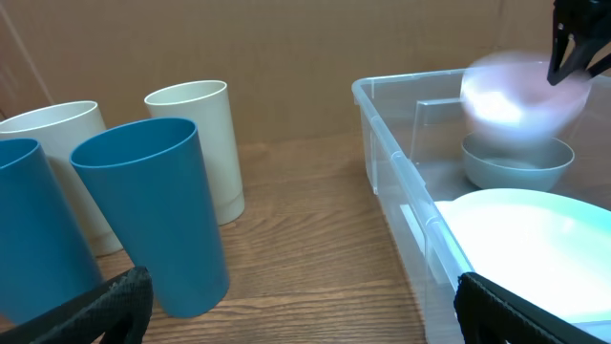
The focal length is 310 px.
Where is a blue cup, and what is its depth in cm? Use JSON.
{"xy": [136, 162], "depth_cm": 19.9}
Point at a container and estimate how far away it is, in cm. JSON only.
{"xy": [412, 115], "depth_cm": 44.4}
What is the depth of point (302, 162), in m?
0.53
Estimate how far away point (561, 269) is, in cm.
27.2
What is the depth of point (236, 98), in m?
0.57
